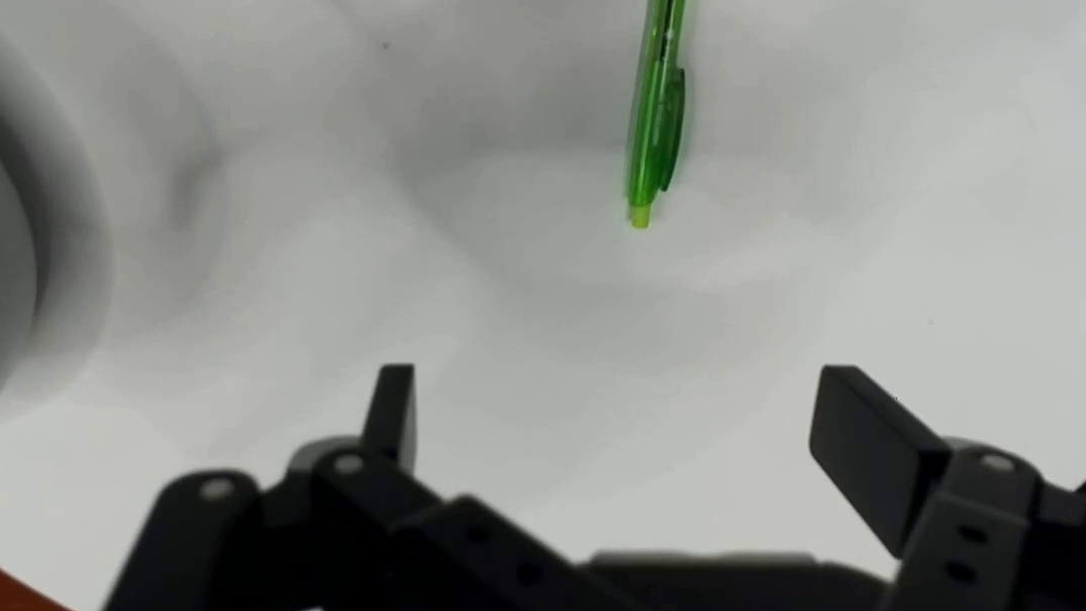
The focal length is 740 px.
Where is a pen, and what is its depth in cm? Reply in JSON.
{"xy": [659, 95], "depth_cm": 23.9}
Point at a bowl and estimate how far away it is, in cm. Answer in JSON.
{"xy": [10, 246], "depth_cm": 23.4}
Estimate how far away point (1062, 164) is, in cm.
25.0
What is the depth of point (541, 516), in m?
0.33
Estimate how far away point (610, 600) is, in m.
0.08
